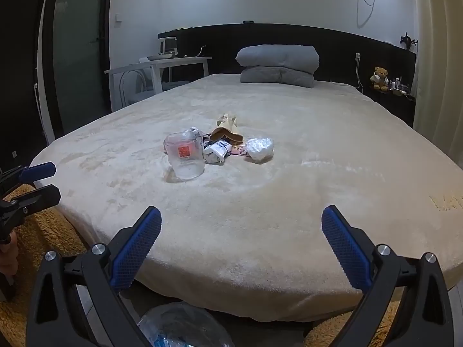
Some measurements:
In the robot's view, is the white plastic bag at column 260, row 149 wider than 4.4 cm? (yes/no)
Yes.

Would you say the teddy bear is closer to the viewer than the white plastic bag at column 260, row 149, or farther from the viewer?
farther

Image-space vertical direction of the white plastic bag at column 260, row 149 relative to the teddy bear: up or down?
down

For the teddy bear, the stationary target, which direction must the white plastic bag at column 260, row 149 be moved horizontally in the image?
right

